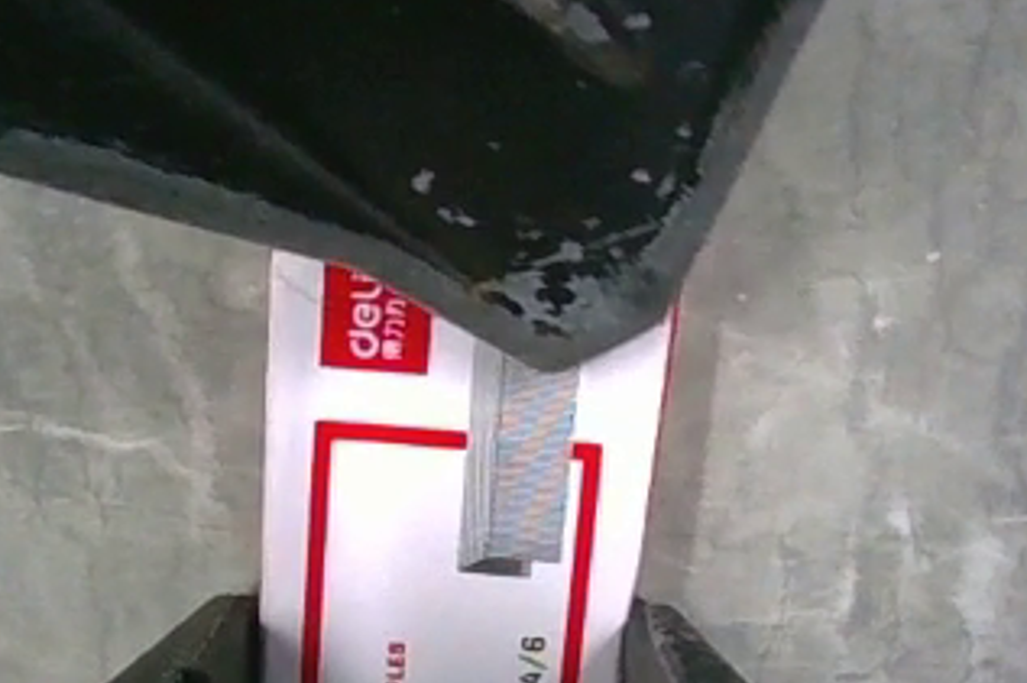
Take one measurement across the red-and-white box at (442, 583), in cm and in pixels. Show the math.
True size ~ 3.7 cm
Endpoints: (262, 563), (626, 604)
Size in the image = sqrt((626 - 262)**2 + (604 - 563)**2) = 366 px
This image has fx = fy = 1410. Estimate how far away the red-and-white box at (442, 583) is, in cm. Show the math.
Distance = focal length * true size / size in the image = 1410 * 3.7 / 366 = 14.3 cm
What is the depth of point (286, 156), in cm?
8.7
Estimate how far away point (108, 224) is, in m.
0.142
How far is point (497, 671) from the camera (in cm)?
14.5
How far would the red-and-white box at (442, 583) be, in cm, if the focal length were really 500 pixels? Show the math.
Distance = focal length * true size / size in the image = 500 * 3.7 / 366 = 5.1 cm
